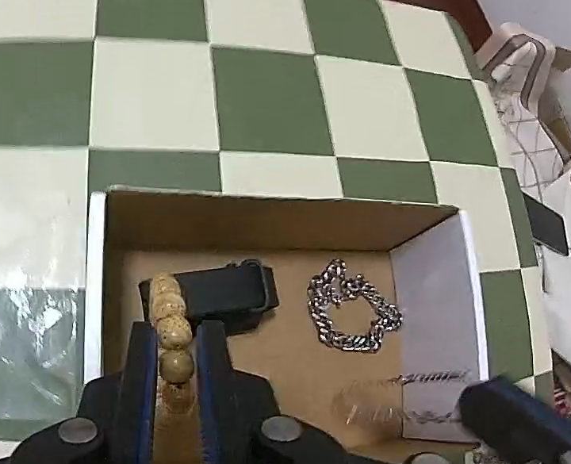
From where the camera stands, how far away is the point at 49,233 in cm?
23.0

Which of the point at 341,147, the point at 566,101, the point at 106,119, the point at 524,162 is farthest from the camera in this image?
the point at 566,101

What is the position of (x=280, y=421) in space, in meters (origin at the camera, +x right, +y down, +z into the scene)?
(0.000, 0.033, 0.080)

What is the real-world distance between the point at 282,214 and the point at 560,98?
0.870 metres

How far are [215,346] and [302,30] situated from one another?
28.1 centimetres

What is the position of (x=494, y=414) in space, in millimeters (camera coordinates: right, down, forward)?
(70, 58, 140)

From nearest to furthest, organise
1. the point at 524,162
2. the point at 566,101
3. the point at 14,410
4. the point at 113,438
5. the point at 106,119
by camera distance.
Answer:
1. the point at 113,438
2. the point at 14,410
3. the point at 106,119
4. the point at 524,162
5. the point at 566,101

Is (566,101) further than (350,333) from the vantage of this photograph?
Yes

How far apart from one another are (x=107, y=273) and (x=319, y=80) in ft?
0.622

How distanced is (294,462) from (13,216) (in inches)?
8.44

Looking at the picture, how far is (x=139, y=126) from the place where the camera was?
10.41 inches

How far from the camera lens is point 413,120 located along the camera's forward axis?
33.9 cm

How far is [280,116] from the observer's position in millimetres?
300

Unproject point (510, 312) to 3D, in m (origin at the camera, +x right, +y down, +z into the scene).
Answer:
(0.165, 0.058, 0.322)

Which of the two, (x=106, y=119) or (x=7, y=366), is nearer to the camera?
(x=7, y=366)

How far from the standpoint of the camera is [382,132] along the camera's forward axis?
325 millimetres

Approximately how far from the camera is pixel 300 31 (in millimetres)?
329

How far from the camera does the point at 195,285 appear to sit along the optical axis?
0.644ft

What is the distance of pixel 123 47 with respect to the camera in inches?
10.89

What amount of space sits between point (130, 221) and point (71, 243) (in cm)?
5.0

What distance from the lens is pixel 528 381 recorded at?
313 millimetres

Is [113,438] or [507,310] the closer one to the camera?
[113,438]

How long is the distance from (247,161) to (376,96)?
0.116m
